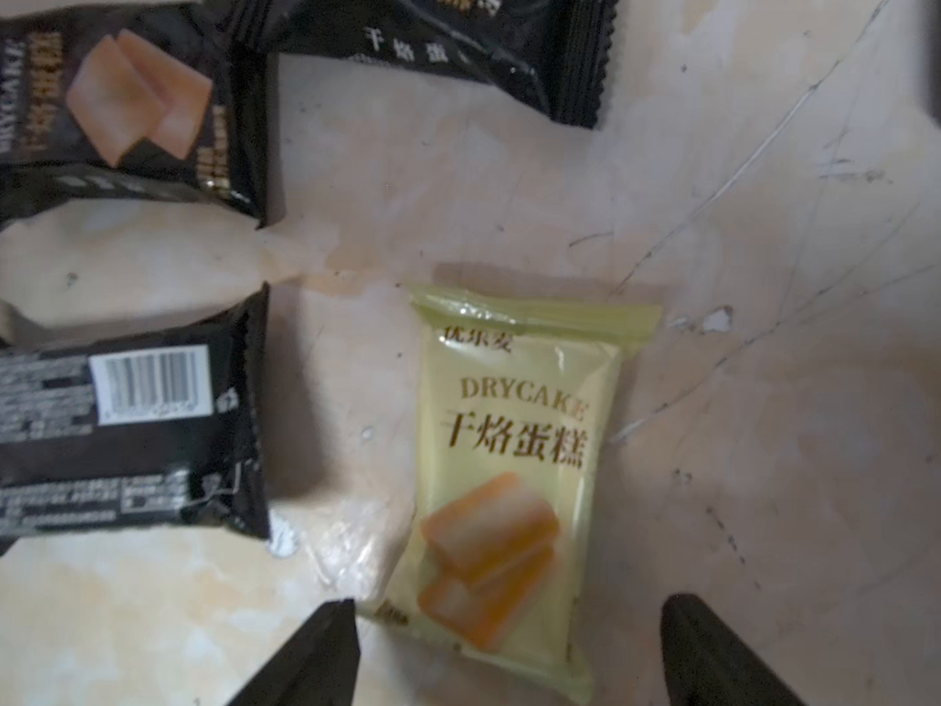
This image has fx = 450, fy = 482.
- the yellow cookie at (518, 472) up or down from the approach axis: up
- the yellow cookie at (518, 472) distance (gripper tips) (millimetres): 33
